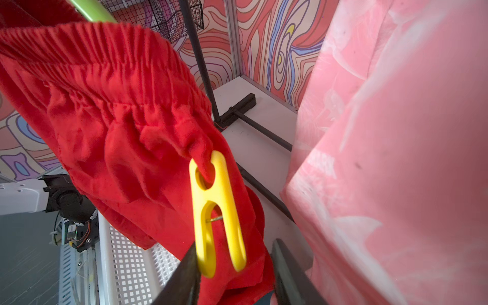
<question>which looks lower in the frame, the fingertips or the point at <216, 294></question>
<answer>The point at <216, 294></answer>
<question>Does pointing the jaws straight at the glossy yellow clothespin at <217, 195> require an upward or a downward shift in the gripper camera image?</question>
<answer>Up</answer>
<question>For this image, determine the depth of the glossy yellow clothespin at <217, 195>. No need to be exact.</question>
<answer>About 0.08 metres</answer>
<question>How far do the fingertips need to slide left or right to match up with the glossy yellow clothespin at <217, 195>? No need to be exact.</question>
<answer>0.01 metres to the left</answer>
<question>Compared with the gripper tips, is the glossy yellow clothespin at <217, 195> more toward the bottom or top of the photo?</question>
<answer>Top</answer>
